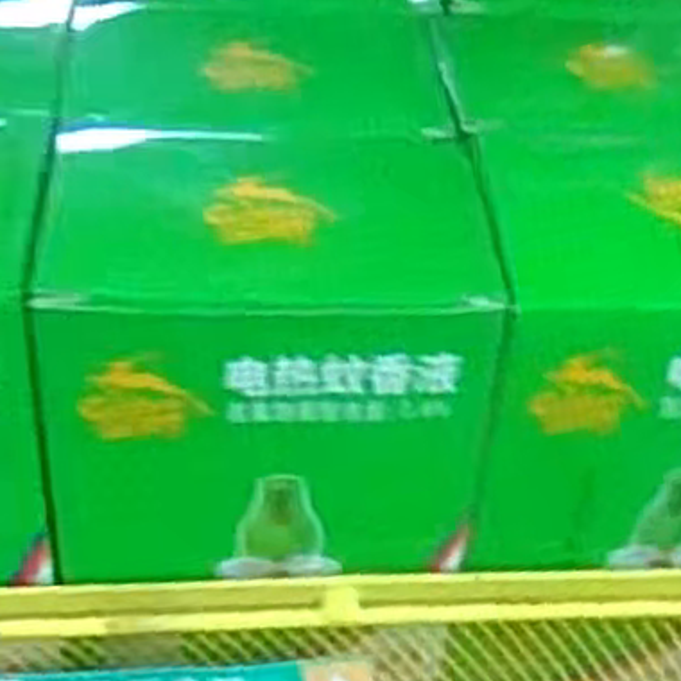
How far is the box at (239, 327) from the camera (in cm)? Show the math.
Opposite edges: (28, 318), (508, 318)
Physical size: about 7.8 cm
Size in pixels = 508 - 28 = 480 px
Focal length: about 1290 px
Depth = focal length * physical size / size in pixels = 1290 * 7.8 / 480 = 21.0 cm
